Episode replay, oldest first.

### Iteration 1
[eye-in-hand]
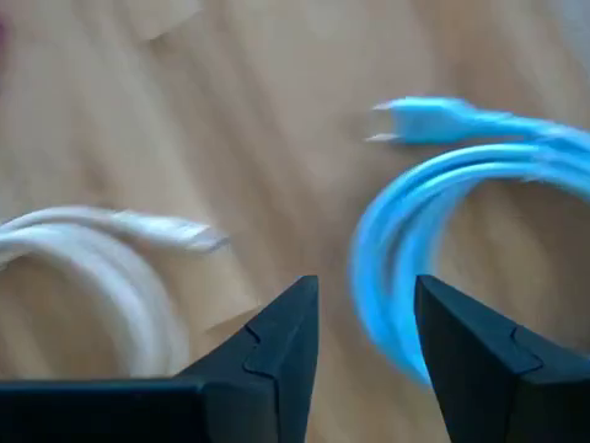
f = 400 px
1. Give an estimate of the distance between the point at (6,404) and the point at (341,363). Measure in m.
0.192 m.
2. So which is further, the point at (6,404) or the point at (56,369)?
The point at (56,369).
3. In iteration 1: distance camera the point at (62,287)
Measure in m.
0.242 m.

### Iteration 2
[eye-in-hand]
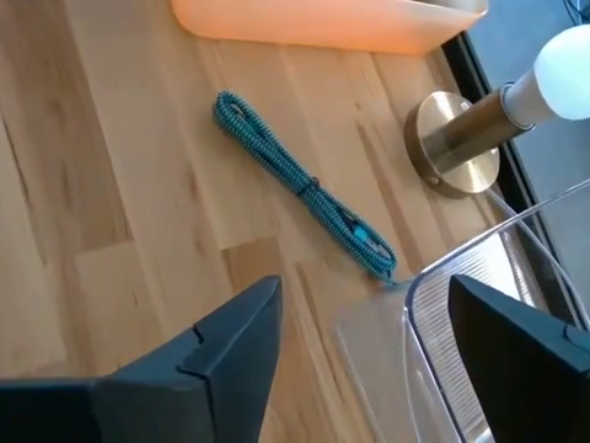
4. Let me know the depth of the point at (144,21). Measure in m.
0.277 m.
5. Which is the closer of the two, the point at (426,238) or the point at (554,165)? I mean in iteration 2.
The point at (426,238).
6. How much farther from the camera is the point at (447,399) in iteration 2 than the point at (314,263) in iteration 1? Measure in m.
0.078 m.
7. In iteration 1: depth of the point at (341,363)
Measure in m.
0.212 m.
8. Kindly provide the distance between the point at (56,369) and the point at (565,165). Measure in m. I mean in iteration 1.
0.295 m.
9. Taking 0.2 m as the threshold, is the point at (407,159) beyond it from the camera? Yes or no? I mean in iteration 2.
Yes.
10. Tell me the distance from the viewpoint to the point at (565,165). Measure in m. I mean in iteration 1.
0.157 m.
